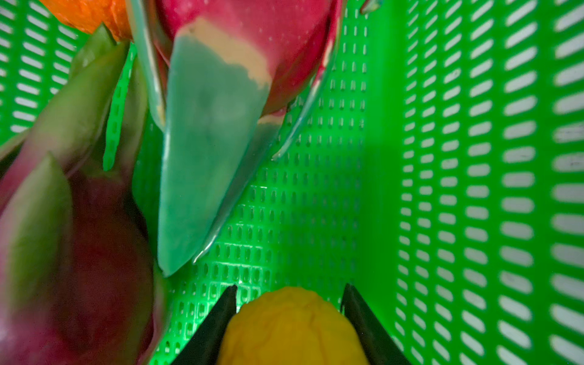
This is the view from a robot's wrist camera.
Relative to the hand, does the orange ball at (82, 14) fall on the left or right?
Left
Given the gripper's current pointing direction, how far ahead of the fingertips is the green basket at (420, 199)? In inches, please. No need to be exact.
1 inch
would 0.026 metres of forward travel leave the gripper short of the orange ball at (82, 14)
Yes
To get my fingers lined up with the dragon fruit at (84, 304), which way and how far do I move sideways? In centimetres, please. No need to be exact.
Left: 7 centimetres
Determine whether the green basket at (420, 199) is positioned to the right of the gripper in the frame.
Yes
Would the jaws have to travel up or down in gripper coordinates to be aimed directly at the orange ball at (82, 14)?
Up
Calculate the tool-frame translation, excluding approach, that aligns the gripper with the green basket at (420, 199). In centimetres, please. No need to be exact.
Right: 7 centimetres, then up: 3 centimetres
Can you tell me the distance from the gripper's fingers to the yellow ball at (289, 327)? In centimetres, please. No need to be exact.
3 centimetres
